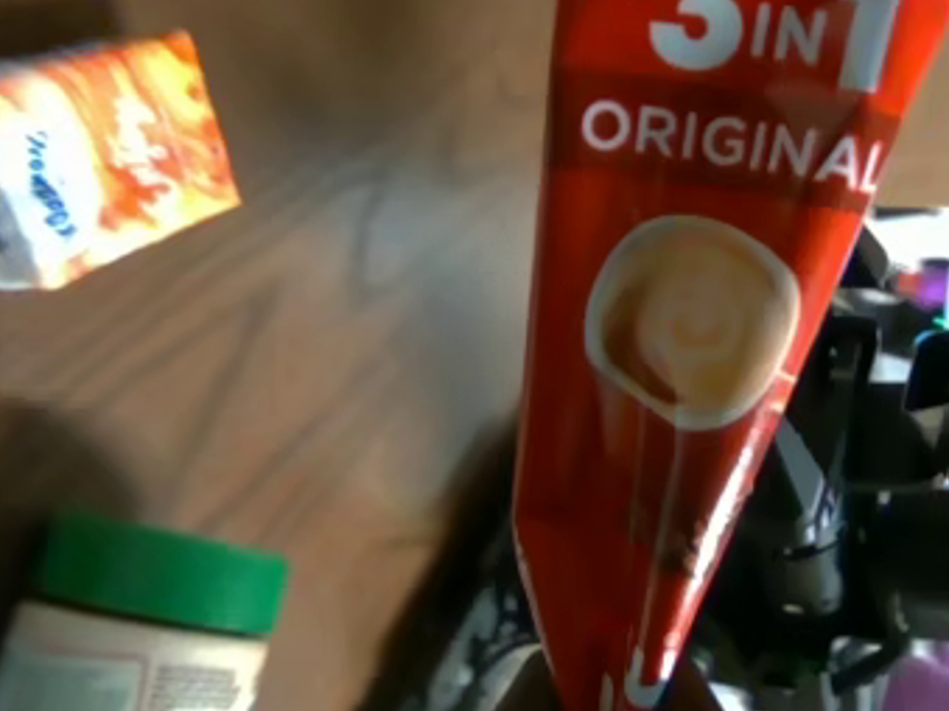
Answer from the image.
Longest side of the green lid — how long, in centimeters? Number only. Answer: 6.2
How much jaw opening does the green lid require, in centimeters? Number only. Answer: 2.2
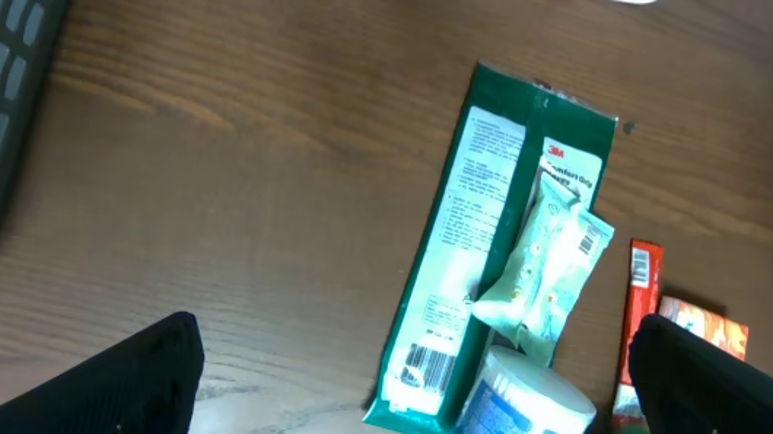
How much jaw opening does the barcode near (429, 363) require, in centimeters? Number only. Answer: 3.4
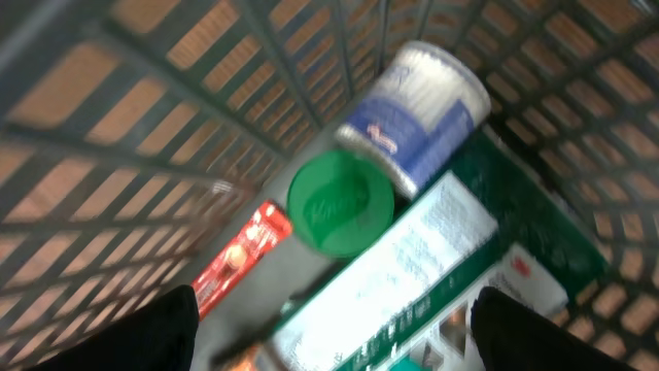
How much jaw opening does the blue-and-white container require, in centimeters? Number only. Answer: 8.2
